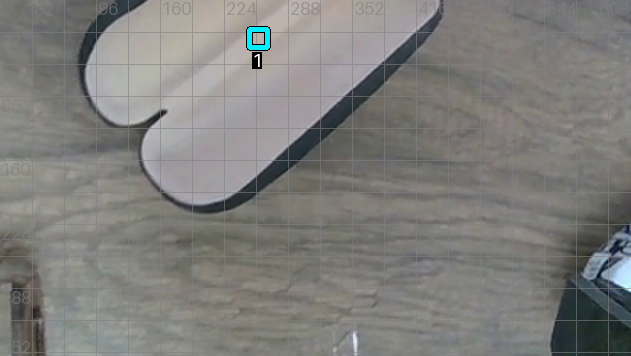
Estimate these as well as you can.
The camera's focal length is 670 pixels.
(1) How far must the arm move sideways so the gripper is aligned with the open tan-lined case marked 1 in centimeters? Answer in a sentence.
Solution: The lateral shift required before the jaws line up with the open tan-lined case marked 1 is 0.4cm right.
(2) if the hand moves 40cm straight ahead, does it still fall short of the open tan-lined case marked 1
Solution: no
